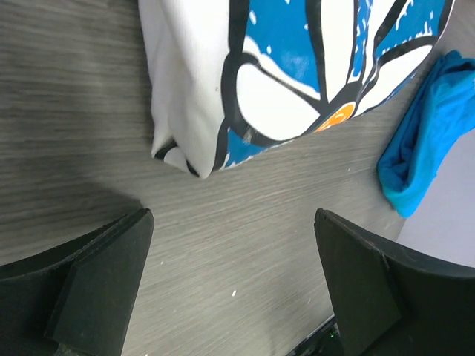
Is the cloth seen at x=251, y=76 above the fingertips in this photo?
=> yes
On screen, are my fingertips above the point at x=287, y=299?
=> yes
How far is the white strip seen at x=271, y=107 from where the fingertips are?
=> 57 mm
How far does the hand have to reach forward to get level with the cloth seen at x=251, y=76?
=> 18 mm
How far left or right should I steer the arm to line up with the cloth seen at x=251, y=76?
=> right: 8 mm
